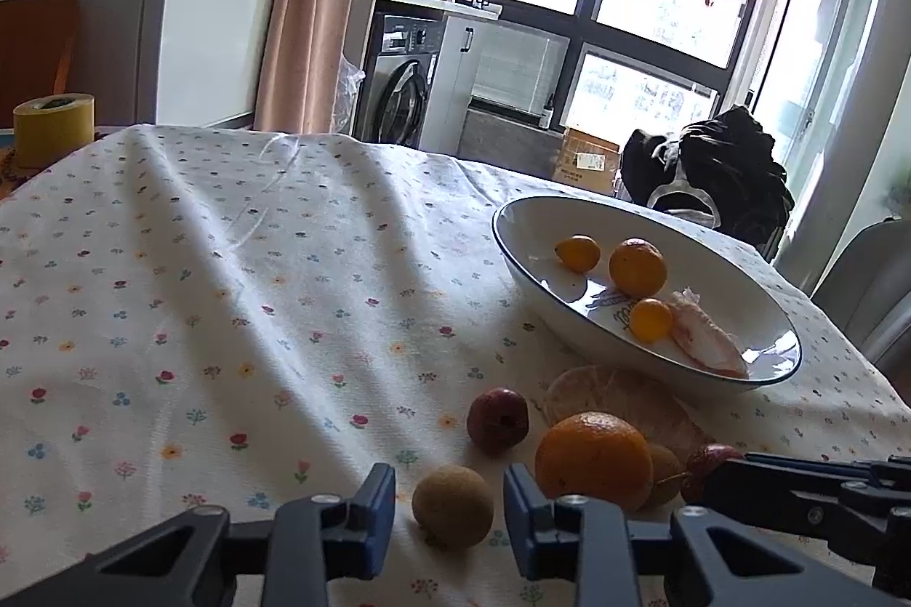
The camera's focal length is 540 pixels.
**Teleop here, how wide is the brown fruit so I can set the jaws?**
Looks like 2.7 centimeters.

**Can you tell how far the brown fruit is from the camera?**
It's 16.8 centimeters away.

